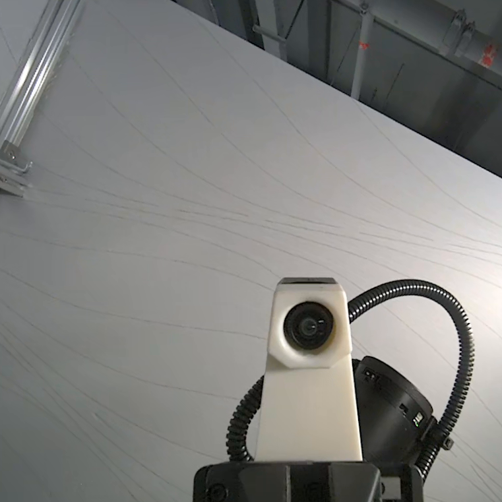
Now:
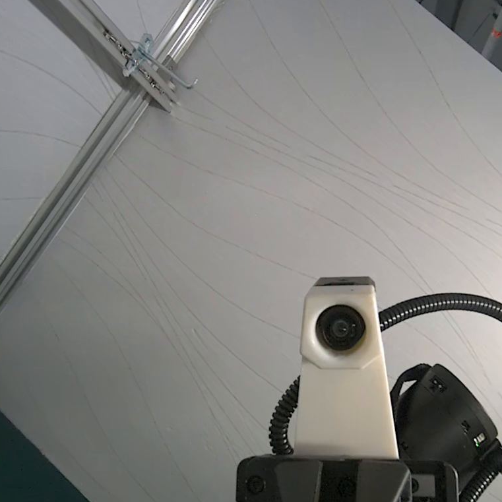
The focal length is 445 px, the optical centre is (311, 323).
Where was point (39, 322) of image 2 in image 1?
out of view
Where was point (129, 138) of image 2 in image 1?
out of view
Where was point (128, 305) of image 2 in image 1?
[19, 405]
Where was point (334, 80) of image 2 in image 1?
[184, 131]
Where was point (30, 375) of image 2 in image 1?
out of view
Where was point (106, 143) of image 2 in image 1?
out of view
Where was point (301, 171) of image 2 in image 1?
[171, 226]
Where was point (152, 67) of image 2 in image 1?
out of view
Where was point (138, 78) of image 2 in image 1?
out of view
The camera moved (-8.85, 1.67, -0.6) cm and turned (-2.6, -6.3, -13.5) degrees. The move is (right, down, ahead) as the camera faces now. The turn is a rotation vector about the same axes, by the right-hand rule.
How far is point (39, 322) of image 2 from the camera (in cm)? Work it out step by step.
Match in image 1: out of view, so can't triangulate
Depth by eye ≈ 81.5 cm
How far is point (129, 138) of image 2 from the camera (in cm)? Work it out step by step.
Match in image 1: out of view, so can't triangulate
Depth by eye ≈ 78.8 cm
